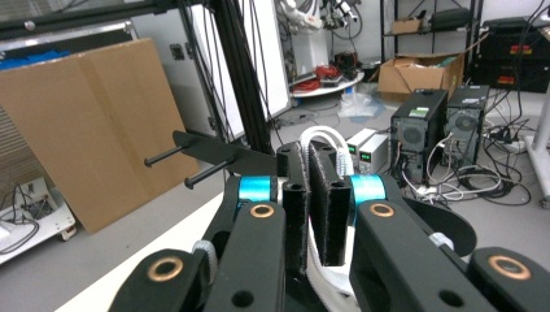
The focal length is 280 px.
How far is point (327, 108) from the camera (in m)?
2.559
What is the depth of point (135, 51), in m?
1.522
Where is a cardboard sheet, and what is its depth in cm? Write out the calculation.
Location: (91, 122)
Endpoints: (70, 56), (127, 212)
Size in the image = sqrt((127 - 70)^2 + (212 - 56)^2) = 166 px
Real size ≈ 89.7 cm
Depth = focal length * real size / size in the image = 280 * 89.7 / 166 = 151.3 cm
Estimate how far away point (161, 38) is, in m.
1.975
